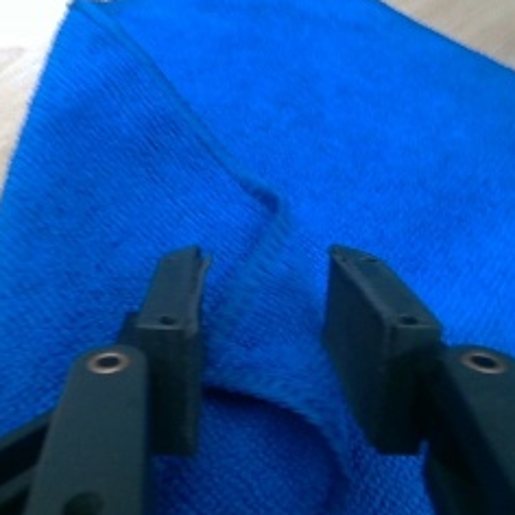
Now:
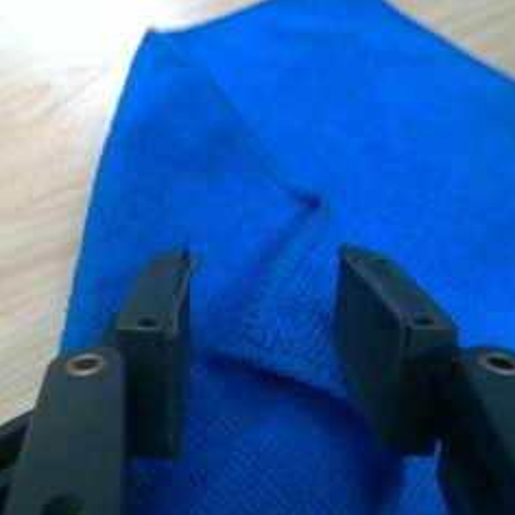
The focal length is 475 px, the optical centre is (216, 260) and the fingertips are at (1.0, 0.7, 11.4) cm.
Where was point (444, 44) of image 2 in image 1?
[386, 9]
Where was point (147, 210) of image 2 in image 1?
[75, 206]
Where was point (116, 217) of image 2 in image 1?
[39, 214]
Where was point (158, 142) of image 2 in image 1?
[91, 128]
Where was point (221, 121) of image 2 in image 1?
[163, 103]
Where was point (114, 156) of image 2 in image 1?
[41, 143]
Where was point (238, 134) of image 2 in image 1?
[183, 118]
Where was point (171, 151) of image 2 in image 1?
[105, 138]
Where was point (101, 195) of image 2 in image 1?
[20, 189]
